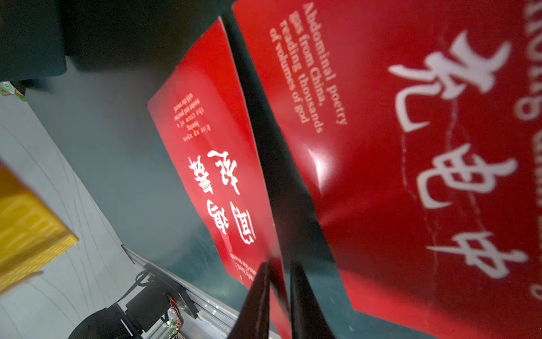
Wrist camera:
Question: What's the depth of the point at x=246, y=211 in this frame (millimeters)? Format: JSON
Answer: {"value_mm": 101}

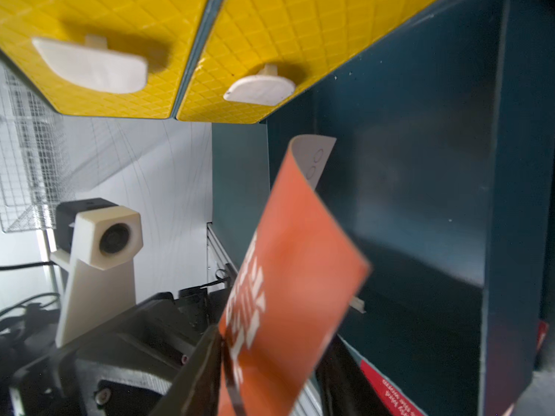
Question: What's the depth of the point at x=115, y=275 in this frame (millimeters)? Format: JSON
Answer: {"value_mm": 153}

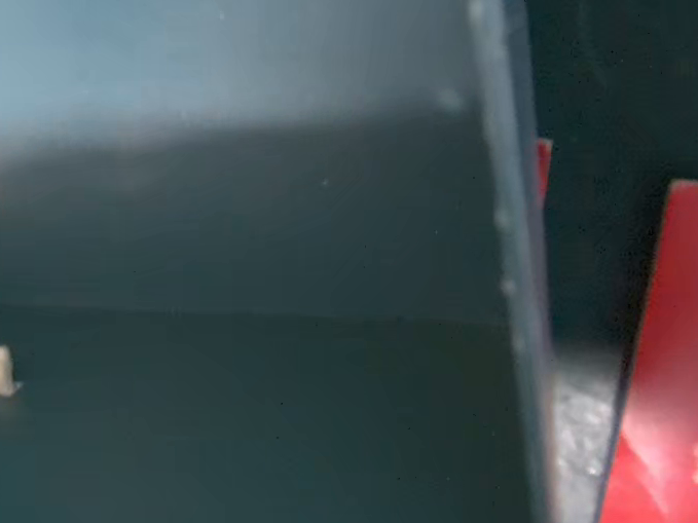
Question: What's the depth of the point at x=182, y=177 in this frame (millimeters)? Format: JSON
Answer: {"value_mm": 125}

